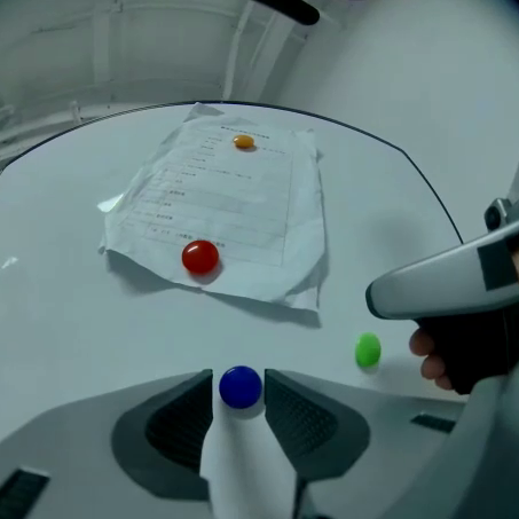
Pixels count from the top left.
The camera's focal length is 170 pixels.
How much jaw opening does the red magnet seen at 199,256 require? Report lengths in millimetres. Somewhere near 28 millimetres.
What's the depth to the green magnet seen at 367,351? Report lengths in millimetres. That's 122 millimetres.
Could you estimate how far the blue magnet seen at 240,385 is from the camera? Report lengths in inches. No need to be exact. Maybe 4 inches.
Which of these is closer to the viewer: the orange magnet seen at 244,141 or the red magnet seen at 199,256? The red magnet is closer to the camera.
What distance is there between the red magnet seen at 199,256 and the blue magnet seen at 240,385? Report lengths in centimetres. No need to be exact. 10 centimetres or so.
